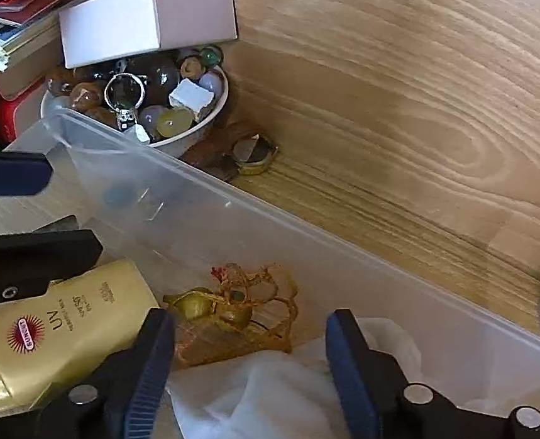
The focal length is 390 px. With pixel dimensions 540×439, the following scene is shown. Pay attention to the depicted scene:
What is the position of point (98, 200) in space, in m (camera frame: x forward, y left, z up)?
(0.214, 0.101, 0.012)

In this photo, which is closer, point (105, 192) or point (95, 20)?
point (95, 20)

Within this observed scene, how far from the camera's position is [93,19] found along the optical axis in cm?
15.8

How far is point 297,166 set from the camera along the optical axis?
258mm

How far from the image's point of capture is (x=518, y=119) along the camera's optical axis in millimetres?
173

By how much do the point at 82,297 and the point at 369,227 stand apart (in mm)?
168

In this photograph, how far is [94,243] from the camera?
118 millimetres

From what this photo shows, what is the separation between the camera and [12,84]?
17.7 cm

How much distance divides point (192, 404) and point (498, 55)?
20.7 cm

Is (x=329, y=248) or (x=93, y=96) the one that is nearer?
(x=329, y=248)

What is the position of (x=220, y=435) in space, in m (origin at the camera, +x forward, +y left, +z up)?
(0.101, 0.014, -0.063)

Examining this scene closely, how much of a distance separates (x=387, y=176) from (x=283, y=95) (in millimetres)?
82

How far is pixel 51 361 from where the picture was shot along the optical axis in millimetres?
132

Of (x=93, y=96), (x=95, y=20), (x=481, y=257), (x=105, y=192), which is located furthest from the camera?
(x=481, y=257)

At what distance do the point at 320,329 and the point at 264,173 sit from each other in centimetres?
11.7

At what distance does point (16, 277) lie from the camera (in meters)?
0.090

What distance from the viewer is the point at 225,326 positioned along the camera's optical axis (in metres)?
0.168

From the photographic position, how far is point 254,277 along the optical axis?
0.162 m

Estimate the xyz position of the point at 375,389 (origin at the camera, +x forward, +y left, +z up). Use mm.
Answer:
(81, -25, -39)

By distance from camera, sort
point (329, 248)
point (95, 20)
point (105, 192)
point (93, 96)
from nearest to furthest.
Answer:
point (329, 248) → point (95, 20) → point (93, 96) → point (105, 192)

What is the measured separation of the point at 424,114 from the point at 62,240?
18.8cm

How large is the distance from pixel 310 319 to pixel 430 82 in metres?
0.136

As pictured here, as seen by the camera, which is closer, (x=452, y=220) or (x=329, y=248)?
(x=329, y=248)
